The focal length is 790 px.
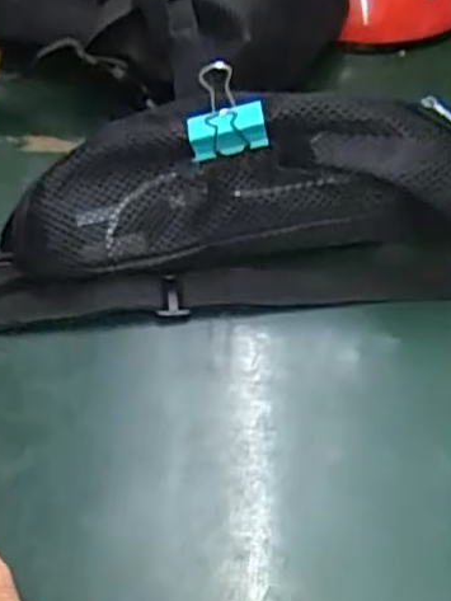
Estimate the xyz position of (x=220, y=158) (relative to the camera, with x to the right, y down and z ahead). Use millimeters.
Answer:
(-3, -77, 440)

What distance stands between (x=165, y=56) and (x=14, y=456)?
291 mm

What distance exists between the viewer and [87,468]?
385 millimetres

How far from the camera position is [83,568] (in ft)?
1.165

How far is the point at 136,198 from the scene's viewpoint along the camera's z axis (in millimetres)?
440

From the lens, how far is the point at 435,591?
34.1cm

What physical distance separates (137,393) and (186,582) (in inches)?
4.17

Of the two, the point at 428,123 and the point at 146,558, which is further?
the point at 428,123

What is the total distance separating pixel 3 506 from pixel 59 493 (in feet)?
0.089

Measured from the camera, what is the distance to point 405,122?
0.416m

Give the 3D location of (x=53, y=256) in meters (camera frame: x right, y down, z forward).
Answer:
(-0.096, -0.024, 0.445)

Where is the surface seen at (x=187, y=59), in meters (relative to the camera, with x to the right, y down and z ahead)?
(-0.026, -0.159, 0.536)

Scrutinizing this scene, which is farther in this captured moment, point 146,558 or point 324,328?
point 324,328

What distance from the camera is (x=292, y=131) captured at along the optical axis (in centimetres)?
43.0

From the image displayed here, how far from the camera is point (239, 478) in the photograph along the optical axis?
38.3 centimetres

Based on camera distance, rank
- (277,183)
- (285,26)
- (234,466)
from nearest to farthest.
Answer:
(234,466), (277,183), (285,26)

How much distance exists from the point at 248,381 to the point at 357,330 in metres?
0.070

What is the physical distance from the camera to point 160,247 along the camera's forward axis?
0.443m

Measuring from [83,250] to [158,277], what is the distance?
0.045m

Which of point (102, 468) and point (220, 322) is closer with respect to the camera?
point (102, 468)

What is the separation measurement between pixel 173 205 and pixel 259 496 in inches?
6.55

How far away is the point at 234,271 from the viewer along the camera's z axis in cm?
45.3

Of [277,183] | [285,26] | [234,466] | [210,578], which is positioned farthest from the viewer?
[285,26]
